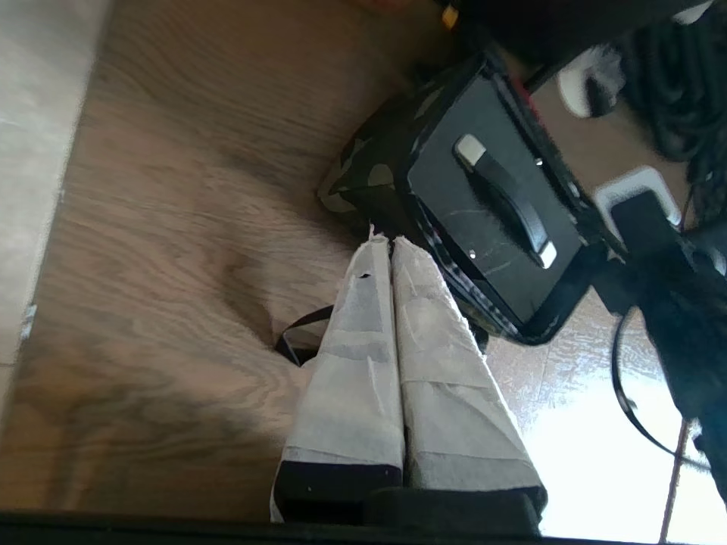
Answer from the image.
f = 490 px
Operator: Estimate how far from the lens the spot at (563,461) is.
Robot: 87 cm
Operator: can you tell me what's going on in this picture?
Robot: a gripper with two pale, tape-wrapped fingers points at a camouflage bag with a dark top on a wood-look floor, with some cables and other items off to the right.
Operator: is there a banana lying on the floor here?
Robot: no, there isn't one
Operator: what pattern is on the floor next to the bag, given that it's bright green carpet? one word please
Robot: woodgrain
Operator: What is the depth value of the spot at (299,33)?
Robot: 59 cm
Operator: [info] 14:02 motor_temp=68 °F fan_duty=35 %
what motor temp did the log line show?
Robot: the log line showed a motor temp of 68 °f.
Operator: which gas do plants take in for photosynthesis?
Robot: carbon dioxide
